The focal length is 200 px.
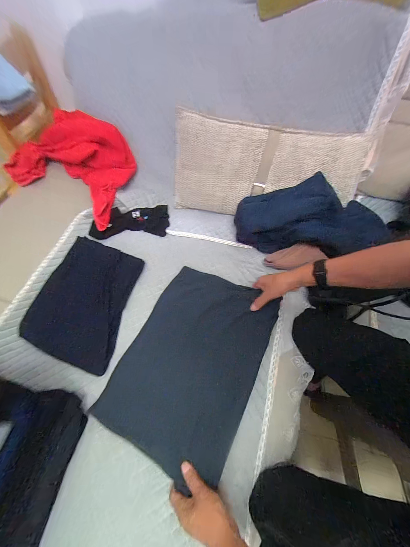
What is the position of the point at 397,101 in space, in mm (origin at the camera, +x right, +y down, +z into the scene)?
(571, -507, 624)

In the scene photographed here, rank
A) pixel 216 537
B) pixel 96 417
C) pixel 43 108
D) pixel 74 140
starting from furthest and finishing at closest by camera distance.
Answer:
1. pixel 43 108
2. pixel 74 140
3. pixel 96 417
4. pixel 216 537

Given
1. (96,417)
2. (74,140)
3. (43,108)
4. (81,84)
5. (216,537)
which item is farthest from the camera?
(43,108)

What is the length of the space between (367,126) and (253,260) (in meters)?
0.536

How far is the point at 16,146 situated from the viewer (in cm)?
85.5

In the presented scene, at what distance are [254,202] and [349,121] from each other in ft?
1.552

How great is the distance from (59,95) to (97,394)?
1358mm

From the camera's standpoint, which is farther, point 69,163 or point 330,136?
point 69,163

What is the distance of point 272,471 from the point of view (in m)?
0.429

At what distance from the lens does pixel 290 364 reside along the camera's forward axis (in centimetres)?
51.7

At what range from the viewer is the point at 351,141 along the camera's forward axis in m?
0.650

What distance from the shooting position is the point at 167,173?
2.738 ft

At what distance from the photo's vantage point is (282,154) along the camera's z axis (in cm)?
65.7

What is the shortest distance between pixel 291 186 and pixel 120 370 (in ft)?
2.479

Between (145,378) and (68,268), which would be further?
(68,268)

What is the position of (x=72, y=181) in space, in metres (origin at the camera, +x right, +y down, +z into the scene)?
(-0.538, -0.374, 0.841)

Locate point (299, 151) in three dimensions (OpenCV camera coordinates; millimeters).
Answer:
(294, -378, 648)

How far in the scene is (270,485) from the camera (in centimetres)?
41.1

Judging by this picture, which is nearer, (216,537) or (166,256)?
(216,537)

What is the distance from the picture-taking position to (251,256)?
2.257 ft

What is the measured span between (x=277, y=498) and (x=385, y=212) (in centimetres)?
88.9

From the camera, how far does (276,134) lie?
648mm

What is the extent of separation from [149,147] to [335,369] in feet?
3.105
